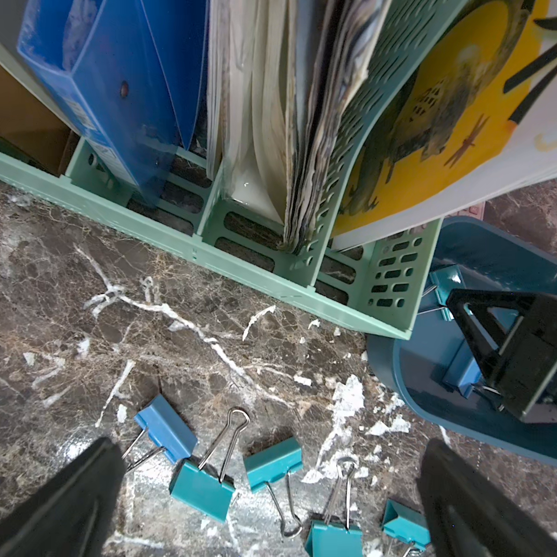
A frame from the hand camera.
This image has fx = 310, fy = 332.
Could you work out how far sideways the hand has to go to line up with the blue clip at (158, 420) (m)? 0.086 metres left
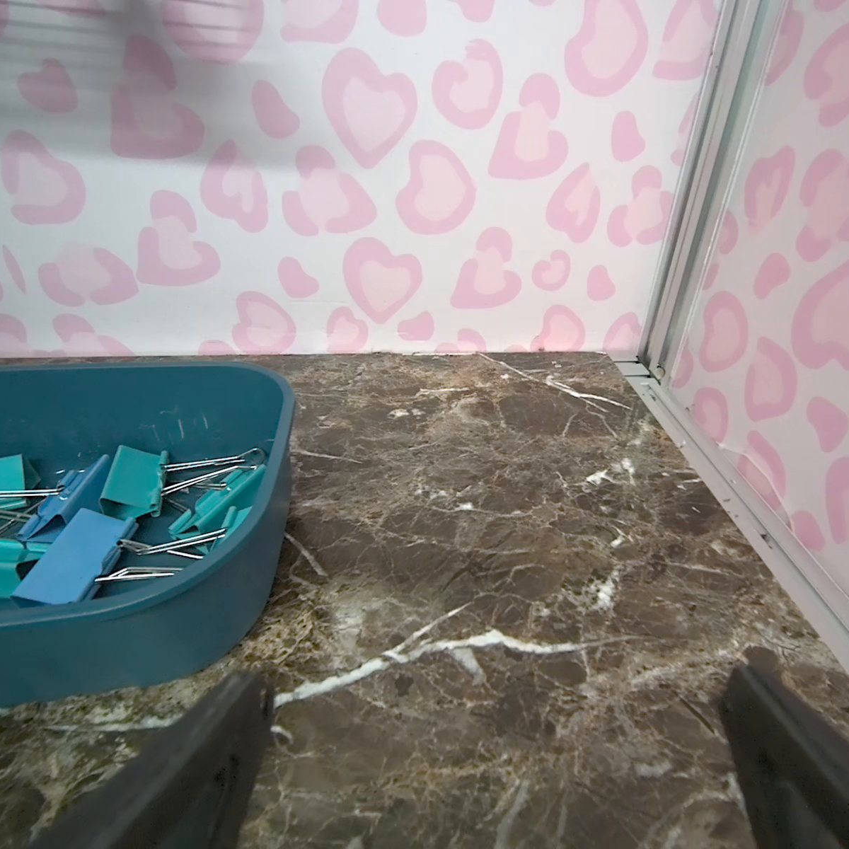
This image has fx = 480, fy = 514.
Could you work out how far sideways the hand has to go to line up with the blue clip at (78, 484) (m)? 0.229 metres left
